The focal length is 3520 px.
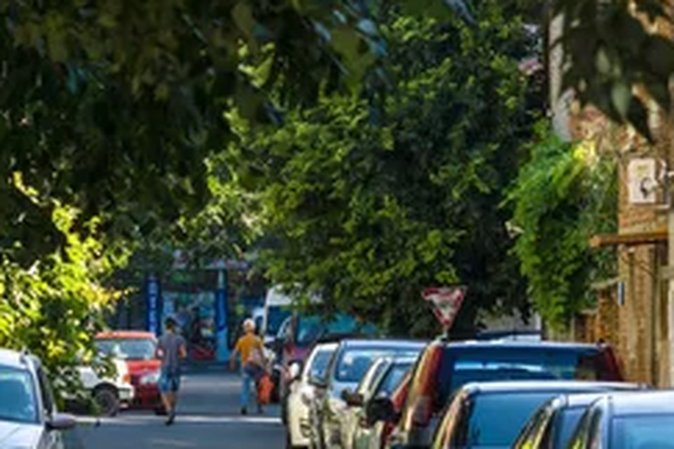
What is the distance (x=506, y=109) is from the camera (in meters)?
62.8

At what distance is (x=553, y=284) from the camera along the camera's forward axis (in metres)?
58.2

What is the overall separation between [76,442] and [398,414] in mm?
29289

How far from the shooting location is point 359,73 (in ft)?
34.8

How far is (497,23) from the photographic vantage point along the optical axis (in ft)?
207

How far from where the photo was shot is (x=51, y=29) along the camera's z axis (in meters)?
12.3

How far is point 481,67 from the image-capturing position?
62.8 metres

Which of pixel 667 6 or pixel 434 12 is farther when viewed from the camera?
pixel 434 12

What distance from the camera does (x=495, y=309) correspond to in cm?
6534

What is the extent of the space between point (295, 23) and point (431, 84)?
4982 cm

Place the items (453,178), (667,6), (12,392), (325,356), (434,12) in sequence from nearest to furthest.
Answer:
1. (667,6)
2. (434,12)
3. (12,392)
4. (325,356)
5. (453,178)

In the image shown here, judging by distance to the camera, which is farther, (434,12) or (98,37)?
(98,37)

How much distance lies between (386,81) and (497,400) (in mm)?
8344

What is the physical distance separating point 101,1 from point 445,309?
4064 centimetres

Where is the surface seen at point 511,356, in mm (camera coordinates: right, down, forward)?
(1306, 985, 26398)

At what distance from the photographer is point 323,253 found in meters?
65.3

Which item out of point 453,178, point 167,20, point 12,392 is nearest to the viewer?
point 167,20

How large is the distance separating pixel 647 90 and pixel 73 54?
8229mm

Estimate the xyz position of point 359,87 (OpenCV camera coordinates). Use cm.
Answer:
(8, -52, 1341)

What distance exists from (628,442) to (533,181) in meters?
42.5

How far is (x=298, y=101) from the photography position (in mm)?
13248

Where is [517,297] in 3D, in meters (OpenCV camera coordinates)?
(3.30, 1.35, 64.74)
